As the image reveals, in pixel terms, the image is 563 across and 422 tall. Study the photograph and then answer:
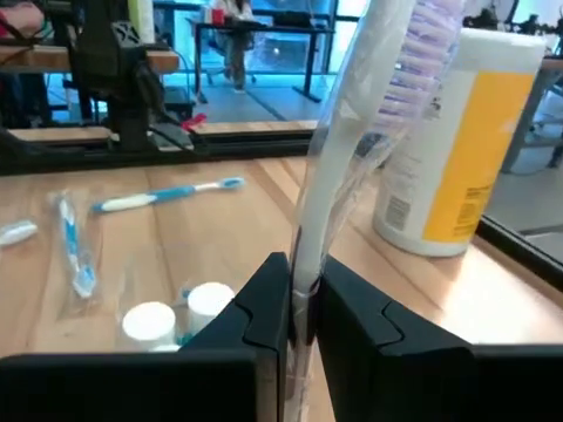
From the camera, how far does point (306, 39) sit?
4528 mm

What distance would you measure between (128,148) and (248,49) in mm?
3961

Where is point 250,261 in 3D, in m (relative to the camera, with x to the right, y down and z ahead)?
(-0.030, 0.048, 0.364)

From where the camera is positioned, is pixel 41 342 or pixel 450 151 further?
pixel 450 151

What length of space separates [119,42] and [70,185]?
181 millimetres

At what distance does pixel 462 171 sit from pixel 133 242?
32.1 centimetres

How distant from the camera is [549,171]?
312.8 cm

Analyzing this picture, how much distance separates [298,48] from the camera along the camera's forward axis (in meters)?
4.549

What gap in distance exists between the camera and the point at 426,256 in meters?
0.400

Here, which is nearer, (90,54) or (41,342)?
(41,342)

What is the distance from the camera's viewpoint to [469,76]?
1.029ft

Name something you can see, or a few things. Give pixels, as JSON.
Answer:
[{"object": "clear wrapper", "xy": [367, 129]}]

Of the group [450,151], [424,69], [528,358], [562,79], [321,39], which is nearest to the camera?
[528,358]

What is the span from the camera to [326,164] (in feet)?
0.271

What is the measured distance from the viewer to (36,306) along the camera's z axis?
0.949ft

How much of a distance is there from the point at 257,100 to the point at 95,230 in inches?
155.77

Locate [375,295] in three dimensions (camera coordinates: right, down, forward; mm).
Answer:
(19, 17, 78)

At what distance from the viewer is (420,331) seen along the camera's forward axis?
0.208 feet
